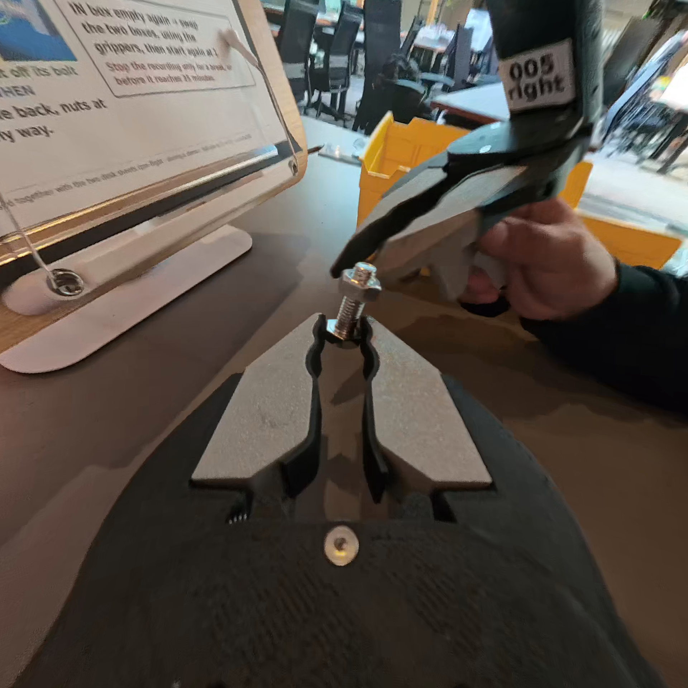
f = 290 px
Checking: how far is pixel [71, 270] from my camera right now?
12.2 cm
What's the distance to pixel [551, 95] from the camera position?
16.5 cm
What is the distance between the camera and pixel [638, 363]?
23.4 cm
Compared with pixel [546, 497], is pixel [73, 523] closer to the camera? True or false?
false
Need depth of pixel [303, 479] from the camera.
7.5 cm
